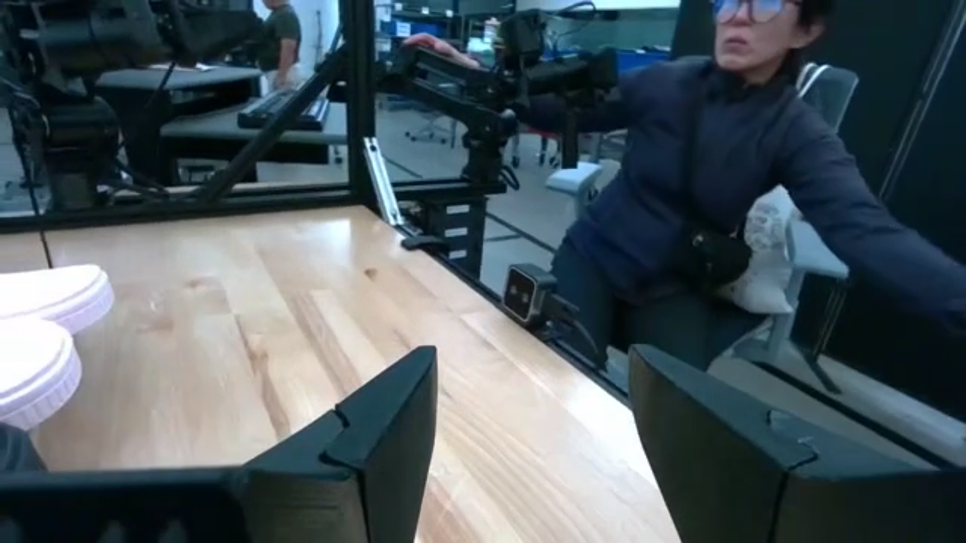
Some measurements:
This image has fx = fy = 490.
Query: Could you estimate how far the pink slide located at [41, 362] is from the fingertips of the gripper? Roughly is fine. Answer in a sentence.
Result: The separation between the fingertips and the pink slide located at [41, 362] measures 0.27 metres.
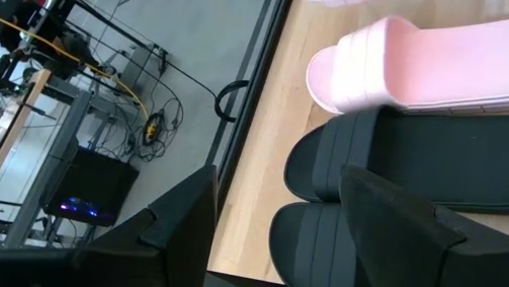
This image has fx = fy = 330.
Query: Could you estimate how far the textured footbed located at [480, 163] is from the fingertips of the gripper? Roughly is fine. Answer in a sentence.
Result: The separation between the fingertips and the textured footbed located at [480, 163] measures 0.23 metres.
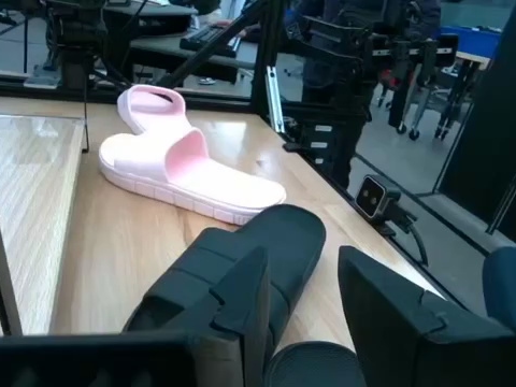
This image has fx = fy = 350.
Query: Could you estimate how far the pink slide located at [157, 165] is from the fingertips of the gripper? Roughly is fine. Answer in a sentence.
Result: The separation between the fingertips and the pink slide located at [157, 165] measures 0.31 metres.
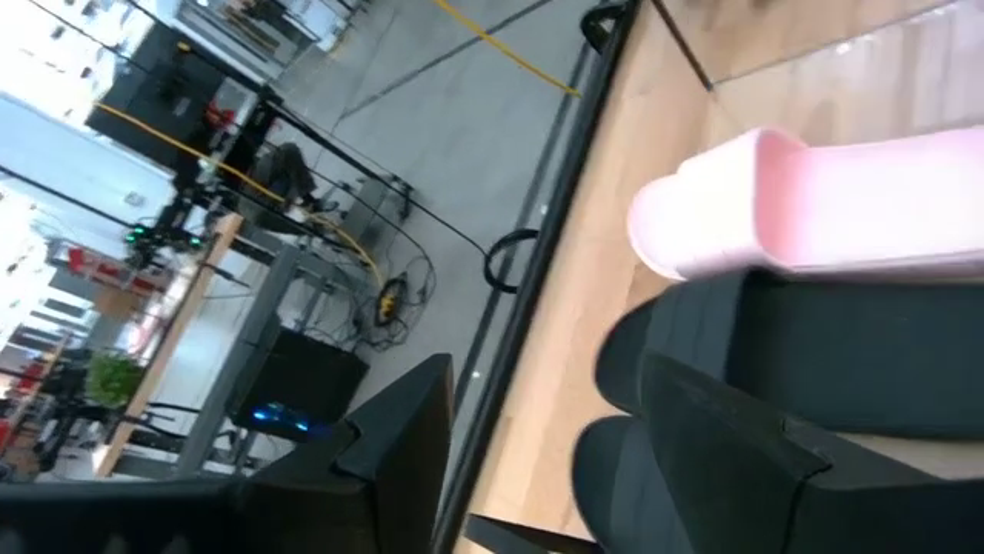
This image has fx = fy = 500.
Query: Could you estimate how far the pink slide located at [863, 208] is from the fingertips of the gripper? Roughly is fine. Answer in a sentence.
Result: The separation between the fingertips and the pink slide located at [863, 208] measures 0.28 metres.
